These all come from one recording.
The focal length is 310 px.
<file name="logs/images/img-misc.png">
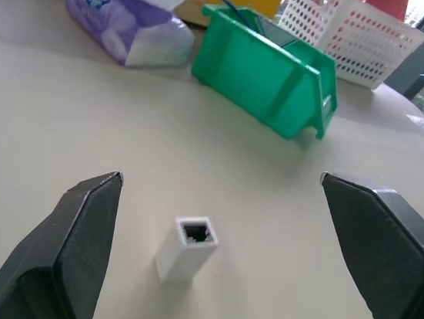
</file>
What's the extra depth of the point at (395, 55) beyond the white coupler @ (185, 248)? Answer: 46.3 centimeters
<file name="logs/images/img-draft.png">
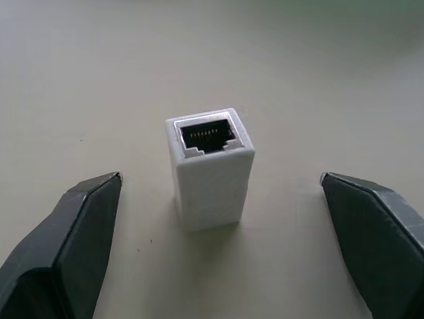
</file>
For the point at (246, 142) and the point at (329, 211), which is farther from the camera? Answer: the point at (329, 211)
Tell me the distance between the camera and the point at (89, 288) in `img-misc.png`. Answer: 7.0 centimeters
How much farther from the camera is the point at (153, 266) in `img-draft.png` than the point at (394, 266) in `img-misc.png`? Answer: 2.0 centimeters
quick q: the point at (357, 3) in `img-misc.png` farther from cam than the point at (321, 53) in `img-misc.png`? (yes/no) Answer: yes
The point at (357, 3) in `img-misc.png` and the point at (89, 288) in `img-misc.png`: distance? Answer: 56.9 centimeters
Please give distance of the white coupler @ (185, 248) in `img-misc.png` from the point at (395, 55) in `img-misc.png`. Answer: 64.0 centimeters
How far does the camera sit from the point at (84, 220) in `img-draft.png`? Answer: 6.8 centimeters
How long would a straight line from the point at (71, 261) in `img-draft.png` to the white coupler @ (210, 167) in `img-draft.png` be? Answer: 3.9 centimeters
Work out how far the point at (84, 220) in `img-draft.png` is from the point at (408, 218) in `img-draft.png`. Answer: 7.3 centimeters
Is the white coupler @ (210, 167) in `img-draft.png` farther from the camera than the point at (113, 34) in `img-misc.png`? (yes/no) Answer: no
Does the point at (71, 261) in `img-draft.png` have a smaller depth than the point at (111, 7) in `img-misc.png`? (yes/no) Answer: yes
